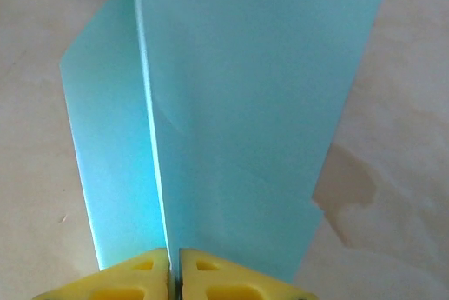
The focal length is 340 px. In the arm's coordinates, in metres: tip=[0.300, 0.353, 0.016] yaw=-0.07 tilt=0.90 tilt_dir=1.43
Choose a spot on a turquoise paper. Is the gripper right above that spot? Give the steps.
Turquoise paper: at (253, 29)
Where the gripper would land: (175, 267)
Offset right in the picture ≈ 0.031 m
Offset up in the picture ≈ 0.087 m
Picture right, in the arm's axes = (cos(yaw), sin(yaw)) = (cos(-0.07), sin(-0.07)) = (0.998, -0.070)
Picture up, in the arm's axes = (-sin(yaw), cos(yaw)) = (0.070, 0.998)
Move = offset right × picture right + offset up × picture up = 0.031 × (0.998, -0.070) + 0.087 × (0.070, 0.998) = (0.037, 0.085) m
Goal = tip + move = (0.300, 0.353) + (0.037, 0.085) = (0.337, 0.438) m
Distance to move = √(0.037² + 0.085²) = 0.093 m
Lined up (within 0.02 m)? 0.093 ≥ 0.02, so no
